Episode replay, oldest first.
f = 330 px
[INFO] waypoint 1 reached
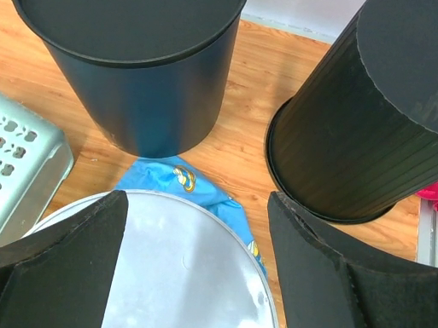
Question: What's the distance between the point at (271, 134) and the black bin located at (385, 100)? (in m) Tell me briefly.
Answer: 0.27 meters or so.

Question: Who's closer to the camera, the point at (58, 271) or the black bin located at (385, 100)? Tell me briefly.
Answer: That would be the point at (58, 271).

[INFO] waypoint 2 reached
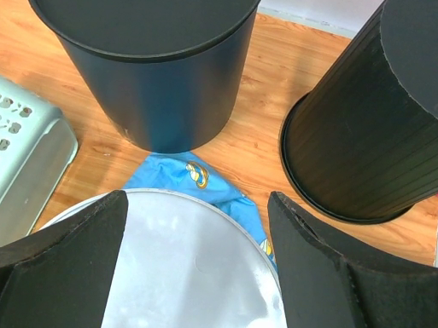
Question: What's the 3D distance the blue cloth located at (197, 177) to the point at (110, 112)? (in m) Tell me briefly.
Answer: Somewhere around 0.15 meters.

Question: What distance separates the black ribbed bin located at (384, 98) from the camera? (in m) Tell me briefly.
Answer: Somewhere near 0.29 meters.

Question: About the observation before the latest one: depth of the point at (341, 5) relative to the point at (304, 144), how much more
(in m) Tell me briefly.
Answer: Around 0.16 meters deeper.

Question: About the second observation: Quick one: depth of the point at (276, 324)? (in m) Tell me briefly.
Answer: 0.21 meters.

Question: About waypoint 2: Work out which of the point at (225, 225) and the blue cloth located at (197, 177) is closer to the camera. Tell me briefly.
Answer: the point at (225, 225)

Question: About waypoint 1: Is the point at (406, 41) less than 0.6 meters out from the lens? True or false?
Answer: True.

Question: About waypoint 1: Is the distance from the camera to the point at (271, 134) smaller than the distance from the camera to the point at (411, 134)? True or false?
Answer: False.

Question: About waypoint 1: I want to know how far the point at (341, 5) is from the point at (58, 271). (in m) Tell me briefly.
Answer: Straight line: 0.64 meters.

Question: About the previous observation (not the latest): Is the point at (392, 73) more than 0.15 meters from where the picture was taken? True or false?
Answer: True.

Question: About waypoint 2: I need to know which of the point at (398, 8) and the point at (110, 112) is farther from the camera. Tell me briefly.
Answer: I'd go with the point at (110, 112).

